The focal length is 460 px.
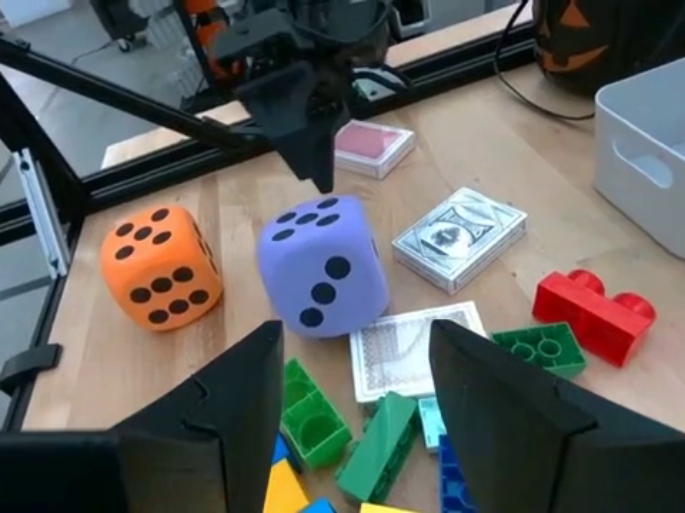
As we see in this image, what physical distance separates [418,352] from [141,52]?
4066 mm

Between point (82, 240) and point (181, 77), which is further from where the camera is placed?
point (181, 77)

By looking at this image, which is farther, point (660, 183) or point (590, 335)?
point (660, 183)

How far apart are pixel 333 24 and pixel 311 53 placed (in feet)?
0.096

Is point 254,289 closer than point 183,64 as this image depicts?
Yes

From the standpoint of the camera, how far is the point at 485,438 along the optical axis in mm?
80

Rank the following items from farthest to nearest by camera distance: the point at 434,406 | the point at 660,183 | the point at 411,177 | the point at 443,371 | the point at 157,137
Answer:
the point at 157,137 > the point at 411,177 > the point at 660,183 > the point at 434,406 > the point at 443,371

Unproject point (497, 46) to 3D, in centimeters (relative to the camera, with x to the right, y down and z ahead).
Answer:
(19.4, -26.5, 59.1)

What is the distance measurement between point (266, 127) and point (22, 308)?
2.005 meters

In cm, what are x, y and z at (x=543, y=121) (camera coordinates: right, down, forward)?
(20.8, -14.1, 49.2)

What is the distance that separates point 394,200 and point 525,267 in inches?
5.70

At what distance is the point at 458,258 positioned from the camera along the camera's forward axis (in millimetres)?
362

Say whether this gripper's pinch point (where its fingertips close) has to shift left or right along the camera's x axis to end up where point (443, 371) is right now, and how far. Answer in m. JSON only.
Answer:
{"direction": "right", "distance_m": 0.018}

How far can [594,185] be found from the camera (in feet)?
1.339

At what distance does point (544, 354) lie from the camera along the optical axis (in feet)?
0.951

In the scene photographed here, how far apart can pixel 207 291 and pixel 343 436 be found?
0.186m

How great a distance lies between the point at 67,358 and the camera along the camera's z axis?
0.406 m

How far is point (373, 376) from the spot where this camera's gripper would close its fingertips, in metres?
0.208

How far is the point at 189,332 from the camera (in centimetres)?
39.7

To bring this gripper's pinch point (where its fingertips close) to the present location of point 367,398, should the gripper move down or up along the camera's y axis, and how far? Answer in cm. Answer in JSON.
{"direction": "down", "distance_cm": 7.2}

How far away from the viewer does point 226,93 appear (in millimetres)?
2464

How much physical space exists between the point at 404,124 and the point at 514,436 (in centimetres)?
51.6

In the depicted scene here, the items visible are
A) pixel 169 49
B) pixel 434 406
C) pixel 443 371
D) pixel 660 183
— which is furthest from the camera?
pixel 169 49

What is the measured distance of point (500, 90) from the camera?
55.3 cm

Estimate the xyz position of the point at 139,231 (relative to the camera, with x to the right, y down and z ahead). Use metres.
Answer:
(-0.171, -0.021, 0.376)

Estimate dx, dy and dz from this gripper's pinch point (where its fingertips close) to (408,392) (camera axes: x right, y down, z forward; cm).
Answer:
(3.8, 6.7, 18.5)

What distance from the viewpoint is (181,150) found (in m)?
0.585
